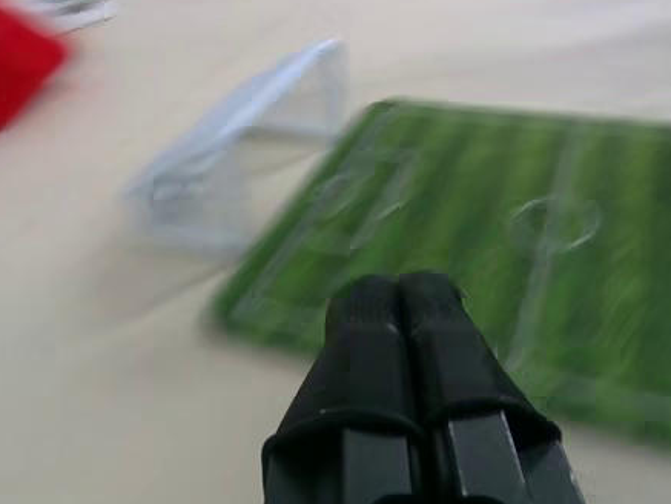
Check whether the distance from the camera to pixel (306, 240) is below 20 cm. (yes/no)
Answer:
No.
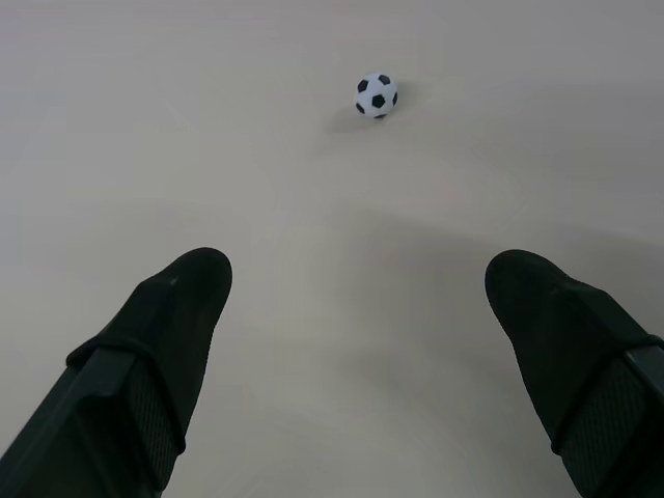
Check whether the distance from the camera to pixel (623, 329) is below 15 cm. (yes/no)
Answer:
Yes.
